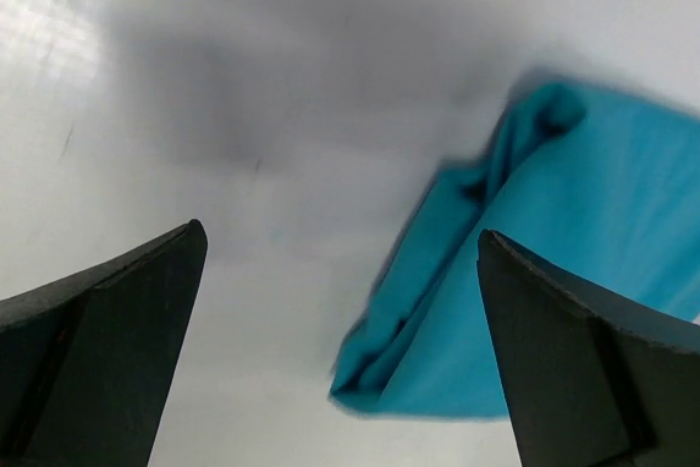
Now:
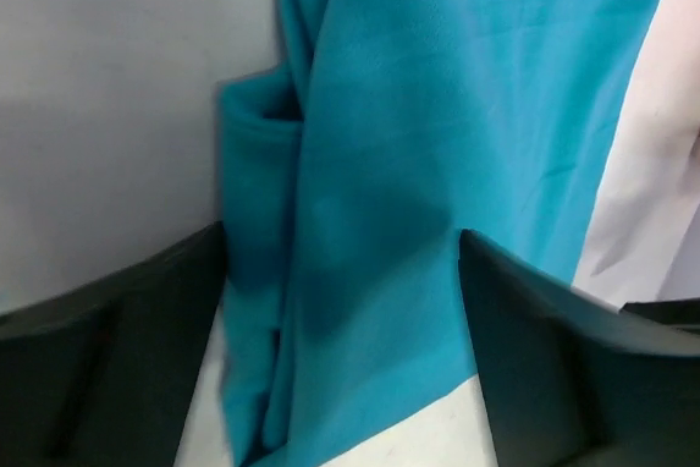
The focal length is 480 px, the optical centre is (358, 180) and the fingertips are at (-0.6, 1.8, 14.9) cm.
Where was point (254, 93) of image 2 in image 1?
[459, 179]
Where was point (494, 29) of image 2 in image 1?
[637, 189]
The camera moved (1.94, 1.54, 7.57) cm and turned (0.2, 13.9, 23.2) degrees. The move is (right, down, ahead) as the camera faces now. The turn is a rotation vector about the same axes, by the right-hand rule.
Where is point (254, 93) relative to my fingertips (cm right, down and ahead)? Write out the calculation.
Same point in image 1: (459, 179)
Lens distortion: small
Without the rotation = (459, 179) rotated by (-0.2, -13.9, -23.2) degrees = (336, 165)
Parallax in x = 336 - 254 = 82 px
Pixels from centre = 336 - 358 = -22 px
Depth = (focal length * move right - pixels from centre * move ahead) / parallax = (480 * 1.94 - (-22) * 7.57) / 82 = (931.2 - (-166.54)) / 82 = 1097.74 / 82 = 13.4 cm
Right of the camera = (x - centre x) * depth / focal length = (254 - 358) * 13.4 / 480 = -2.9 cm
Down from the camera = (y - centre y) * depth / focal length = (93 - 180) * 13.4 / 480 = -2.4 cm
Offset = (right, down, depth) - fingertips = (-2.9, -2.4, 13.4) - (-0.6, 1.8, 14.9) = (-2.3, -4.2, -1.5) cm
Between the fingers? no
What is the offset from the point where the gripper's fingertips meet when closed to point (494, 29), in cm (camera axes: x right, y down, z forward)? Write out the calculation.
Same point in image 1: (637, 189)
Lens distortion: small
Without the rotation = (637, 189) rotated by (-0.2, -13.9, -23.2) degrees = (484, 112)
Parallax in y = 112 - 29 = 83 px
Pixels from centre = 112 - 180 = -68 px
Depth = (focal length * move down - pixels from centre * move ahead) / parallax = (480 * 1.54 - (-68) * 7.57) / 83 = (739.2 - (-514.76)) / 83 = 1253.96 / 83 = 15.1 cm
Right of the camera = (x - centre x) * depth / focal length = (494 - 358) * 15.1 / 480 = 4.3 cm
Down from the camera = (y - centre y) * depth / focal length = (29 - 180) * 15.1 / 480 = -4.8 cm
Offset = (right, down, depth) - fingertips = (4.3, -4.8, 15.1) - (-0.6, 1.8, 14.9) = (4.9, -6.6, 0.2) cm
Between the fingers? no
